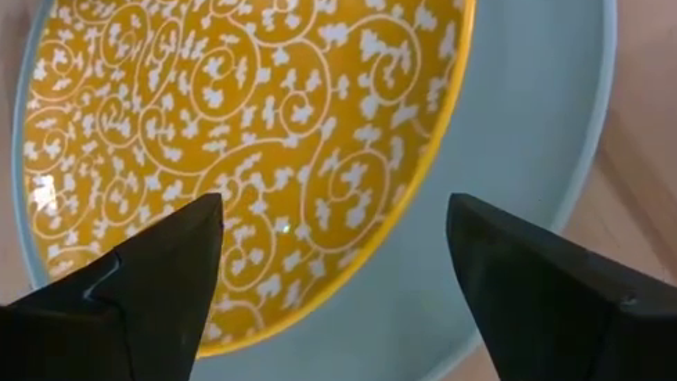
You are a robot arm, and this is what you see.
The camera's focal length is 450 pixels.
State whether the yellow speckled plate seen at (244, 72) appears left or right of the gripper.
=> left
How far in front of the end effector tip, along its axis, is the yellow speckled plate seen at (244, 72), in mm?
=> 69mm
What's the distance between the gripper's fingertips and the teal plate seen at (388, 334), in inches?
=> 1.3in
